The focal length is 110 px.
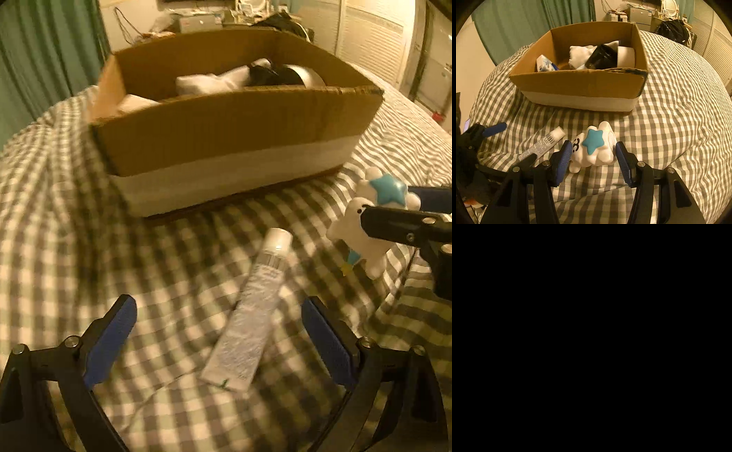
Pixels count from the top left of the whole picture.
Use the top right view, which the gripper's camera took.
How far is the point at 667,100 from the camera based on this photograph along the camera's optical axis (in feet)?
0.62

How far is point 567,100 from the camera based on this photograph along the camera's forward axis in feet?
0.54

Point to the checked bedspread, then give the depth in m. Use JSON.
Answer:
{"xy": [680, 103], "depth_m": 0.189}

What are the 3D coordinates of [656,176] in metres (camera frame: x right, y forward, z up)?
(0.049, 0.062, -0.047)

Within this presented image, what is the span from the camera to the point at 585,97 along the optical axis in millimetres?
149

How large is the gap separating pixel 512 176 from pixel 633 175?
0.09m

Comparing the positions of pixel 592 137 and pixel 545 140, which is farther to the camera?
pixel 545 140

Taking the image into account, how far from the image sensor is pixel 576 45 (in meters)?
0.24

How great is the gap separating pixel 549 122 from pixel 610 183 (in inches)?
6.28

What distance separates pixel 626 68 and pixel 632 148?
12.1 centimetres

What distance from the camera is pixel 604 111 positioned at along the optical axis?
197mm

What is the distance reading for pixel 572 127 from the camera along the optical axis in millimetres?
190

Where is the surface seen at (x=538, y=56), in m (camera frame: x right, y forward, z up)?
(-0.127, 0.192, 0.137)

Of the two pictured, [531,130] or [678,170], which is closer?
[678,170]

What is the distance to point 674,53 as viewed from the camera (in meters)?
0.28

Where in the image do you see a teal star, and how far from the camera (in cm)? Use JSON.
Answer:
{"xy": [592, 146], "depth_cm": 10.7}

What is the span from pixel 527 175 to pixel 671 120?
0.23 meters

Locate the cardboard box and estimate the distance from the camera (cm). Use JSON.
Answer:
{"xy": [580, 84], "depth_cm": 12.6}

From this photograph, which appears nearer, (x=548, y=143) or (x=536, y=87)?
(x=536, y=87)

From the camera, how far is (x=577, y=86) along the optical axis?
130 mm
